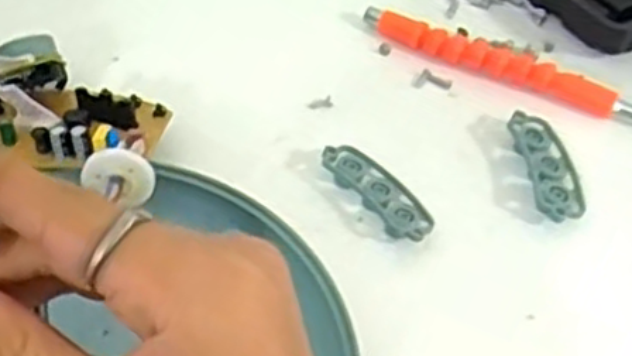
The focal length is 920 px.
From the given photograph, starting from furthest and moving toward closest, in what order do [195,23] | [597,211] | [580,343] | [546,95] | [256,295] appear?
[195,23], [546,95], [597,211], [580,343], [256,295]

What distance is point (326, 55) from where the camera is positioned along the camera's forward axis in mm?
529

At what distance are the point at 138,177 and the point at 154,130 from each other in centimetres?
5.3

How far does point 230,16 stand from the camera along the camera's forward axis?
1.827ft

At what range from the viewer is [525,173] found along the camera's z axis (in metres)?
0.471

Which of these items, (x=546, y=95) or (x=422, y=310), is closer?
(x=422, y=310)

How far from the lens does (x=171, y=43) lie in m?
0.540

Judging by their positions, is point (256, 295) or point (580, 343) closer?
point (256, 295)

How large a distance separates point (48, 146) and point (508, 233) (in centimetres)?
22.7

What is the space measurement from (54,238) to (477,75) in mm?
342

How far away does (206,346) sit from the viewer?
0.210m

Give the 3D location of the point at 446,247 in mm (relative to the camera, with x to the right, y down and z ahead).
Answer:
(62, 33, 444)

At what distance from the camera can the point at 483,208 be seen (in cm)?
45.9

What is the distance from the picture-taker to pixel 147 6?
0.564 meters

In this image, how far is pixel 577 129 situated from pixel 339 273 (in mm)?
157

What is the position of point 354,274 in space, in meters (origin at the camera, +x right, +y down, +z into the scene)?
(0.018, 0.045, 0.427)

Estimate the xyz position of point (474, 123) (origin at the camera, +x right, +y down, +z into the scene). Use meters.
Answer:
(0.085, -0.029, 0.497)

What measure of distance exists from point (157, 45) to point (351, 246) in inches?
7.33

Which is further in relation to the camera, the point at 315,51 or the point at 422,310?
the point at 315,51

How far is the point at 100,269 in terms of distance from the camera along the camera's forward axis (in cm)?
21.5

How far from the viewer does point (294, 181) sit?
0.468 m

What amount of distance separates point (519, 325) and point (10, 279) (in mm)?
251

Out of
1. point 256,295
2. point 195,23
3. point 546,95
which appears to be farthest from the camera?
point 195,23
